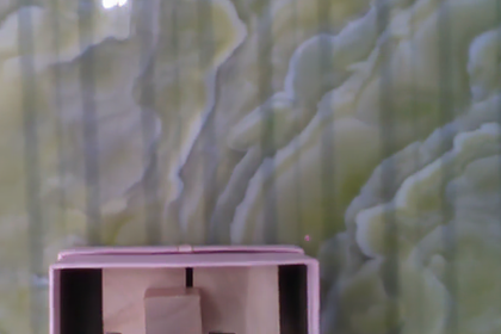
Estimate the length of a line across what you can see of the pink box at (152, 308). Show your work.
Real span ≈ 14.5 cm
Opposite edges: (50, 308), (319, 308)
Apparent span = 319 − 50 = 269 px
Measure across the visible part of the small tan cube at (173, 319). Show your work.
Real span ≈ 3.1 cm
Opposite edges: (145, 321), (201, 319)
Apparent span = √((201 − 145)² + (321 − 319)²) = 56 px
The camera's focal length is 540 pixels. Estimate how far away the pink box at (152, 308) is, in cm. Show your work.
Distance from the camera = focal length × real span / apparent span = 540 × 14.5 / 269 = 29.1 cm
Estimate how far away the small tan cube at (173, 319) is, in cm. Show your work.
Distance from the camera = focal length × real span / apparent span = 540 × 3.1 / 56 = 29.9 cm
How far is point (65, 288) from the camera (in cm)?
30.4
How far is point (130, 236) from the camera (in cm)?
36.2
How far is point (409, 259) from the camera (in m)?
0.364
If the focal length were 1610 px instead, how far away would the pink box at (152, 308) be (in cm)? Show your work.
Distance from the camera = focal length × real span / apparent span = 1610 × 14.5 / 269 = 86.8 cm
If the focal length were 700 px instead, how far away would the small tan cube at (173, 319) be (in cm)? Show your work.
Distance from the camera = focal length × real span / apparent span = 700 × 3.1 / 56 = 38.8 cm
